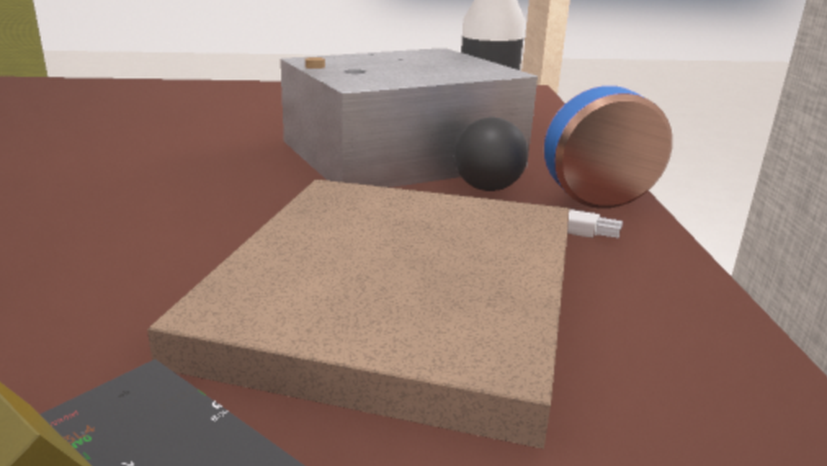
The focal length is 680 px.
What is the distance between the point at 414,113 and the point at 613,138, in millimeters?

146

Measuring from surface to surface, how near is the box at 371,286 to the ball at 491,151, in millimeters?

52

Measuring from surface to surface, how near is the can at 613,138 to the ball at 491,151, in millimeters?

12

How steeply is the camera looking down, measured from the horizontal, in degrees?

24

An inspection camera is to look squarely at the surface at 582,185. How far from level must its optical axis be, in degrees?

1

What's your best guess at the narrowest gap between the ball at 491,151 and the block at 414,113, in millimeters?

5

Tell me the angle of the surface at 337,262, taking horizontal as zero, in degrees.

0

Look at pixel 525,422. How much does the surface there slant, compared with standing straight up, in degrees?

0

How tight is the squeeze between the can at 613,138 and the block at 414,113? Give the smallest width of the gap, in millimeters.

59

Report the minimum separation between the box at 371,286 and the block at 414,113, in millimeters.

33

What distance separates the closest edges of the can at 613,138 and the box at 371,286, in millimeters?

50

